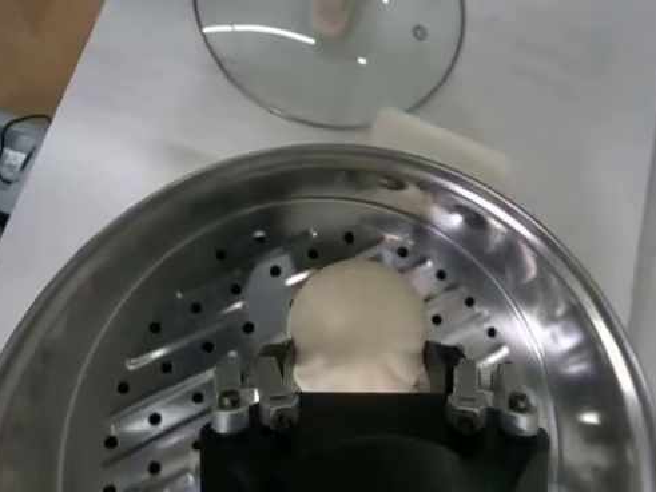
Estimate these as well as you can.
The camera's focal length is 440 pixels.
Q1. The baozi at x=357, y=325 and point x=302, y=62: which of them is farther from the lens?
A1. Probably point x=302, y=62.

Q2. Point x=84, y=34 and point x=627, y=302: which of them is farther from the lens?
A2. Probably point x=84, y=34.

Q3. Point x=604, y=28 and point x=155, y=440: which of them is farther from the lens?
A3. Probably point x=604, y=28.

Q4. Point x=218, y=444 and point x=452, y=30: which of them is farther from the lens?
A4. Probably point x=452, y=30.

Q5. Work out how far the baozi at x=357, y=325 is from point x=627, y=302. A rough figure will do.
A5. It's about 37 cm.

